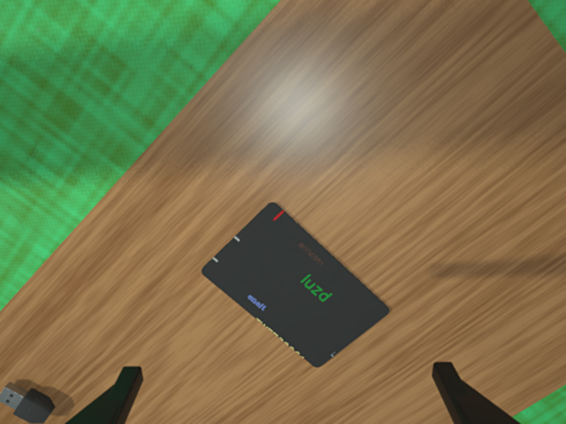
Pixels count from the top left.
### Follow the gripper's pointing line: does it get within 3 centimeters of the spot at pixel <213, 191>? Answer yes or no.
No

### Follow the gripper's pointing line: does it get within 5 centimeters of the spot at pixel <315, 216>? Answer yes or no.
Yes

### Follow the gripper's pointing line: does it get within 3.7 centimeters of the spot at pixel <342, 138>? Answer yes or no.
No

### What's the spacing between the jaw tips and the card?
Approximately 6.3 centimeters

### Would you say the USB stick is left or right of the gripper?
Left

